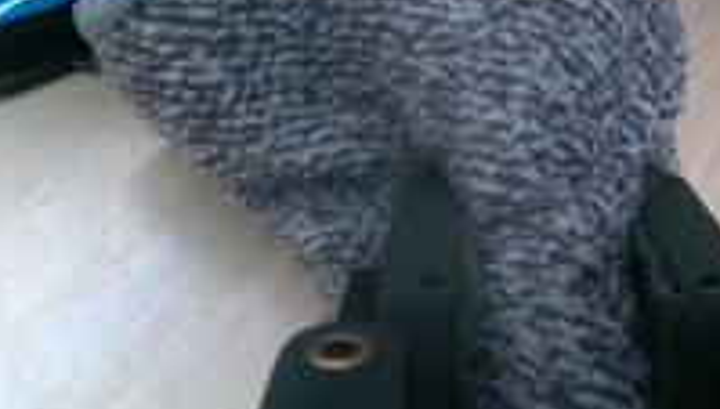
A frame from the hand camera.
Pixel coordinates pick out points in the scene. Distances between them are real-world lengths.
Pixel (19,320) from pixel (461,121), distance? Reply in plain English. Answer: Just about 3.1 inches.
At which pixel can you see the grey knitted sock, and how far away, in inches? Answer: (457,70), 3.0 inches
Along the viewing direction, how far away is pixel (577,374)? Reply in plain English. Answer: It's roughly 2.8 inches from the lens.
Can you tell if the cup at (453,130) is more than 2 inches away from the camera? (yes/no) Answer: I can't see the cup here.
